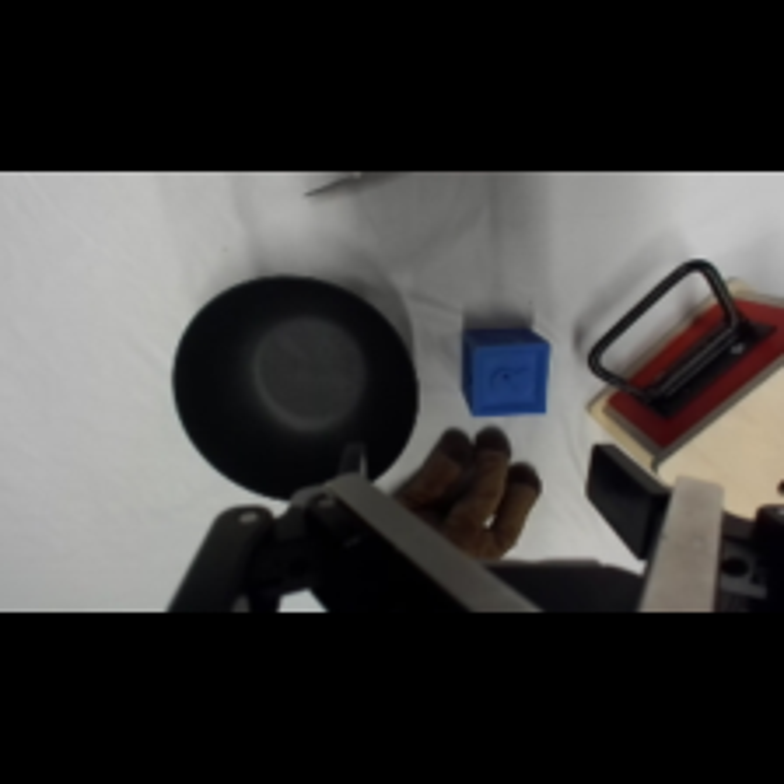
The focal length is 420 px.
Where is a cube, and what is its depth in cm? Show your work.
Position in the image: (505, 369)
Opposite edges: (463, 369), (547, 369)
Size in the image = 547 - 463 = 84 px
True size ≈ 6.0 cm
Depth = focal length · true size / size in the image = 420 · 6.0 / 84 = 30.0 cm
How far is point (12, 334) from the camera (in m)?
0.35
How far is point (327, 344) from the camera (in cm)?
34.8
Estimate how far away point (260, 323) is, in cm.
33.8
